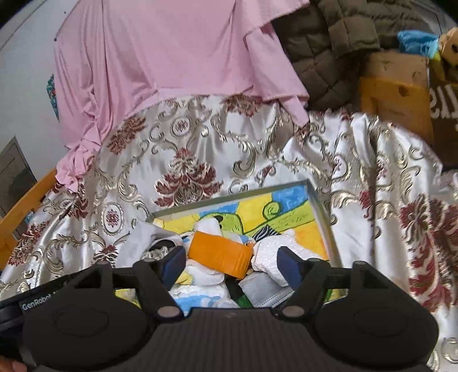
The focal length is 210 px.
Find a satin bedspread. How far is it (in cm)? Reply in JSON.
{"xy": [185, 150], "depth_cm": 50.0}
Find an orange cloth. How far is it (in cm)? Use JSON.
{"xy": [229, 257], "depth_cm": 24.5}
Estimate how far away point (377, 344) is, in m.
0.04
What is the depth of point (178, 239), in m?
0.28
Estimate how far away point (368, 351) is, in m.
0.03
